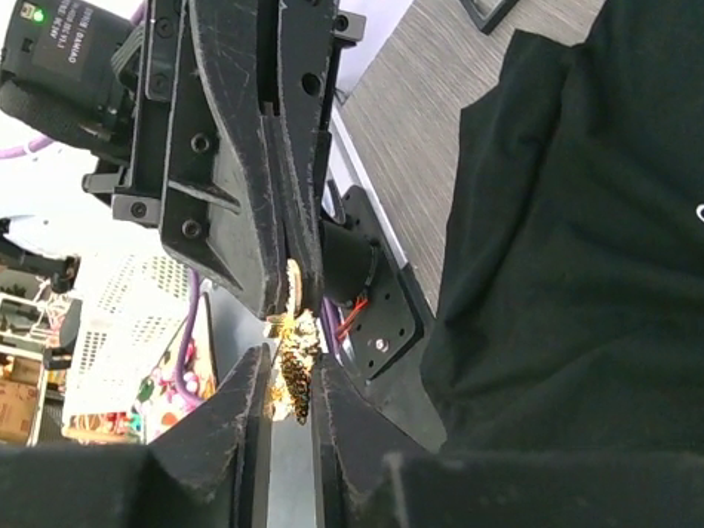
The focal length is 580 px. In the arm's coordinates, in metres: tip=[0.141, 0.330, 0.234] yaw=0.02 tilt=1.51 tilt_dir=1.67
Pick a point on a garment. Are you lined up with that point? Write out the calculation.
Garment: pixel (606, 312)
Spot straight below the gripper: (699, 491)
Gap right in the picture ~ -0.013 m
Gap up in the picture ~ 0.097 m
Picture right, in the arm's axes = (cos(yaw), sin(yaw)) = (cos(0.02), sin(0.02)) = (1.000, 0.020)
Picture up, in the arm's axes = (-sin(yaw), cos(yaw)) = (-0.020, 1.000)
Move = gap right * picture right + gap up * picture up = -0.013 * (1.000, 0.020) + 0.097 * (-0.020, 1.000) = (-0.015, 0.097) m
Target = tip + move = (0.141, 0.330) + (-0.015, 0.097) = (0.126, 0.427) m
Distance to move = sqrt((-0.015)**2 + 0.097**2) = 0.098 m
Lined up (within 0.02 m)? 0.098 >= 0.02, so no
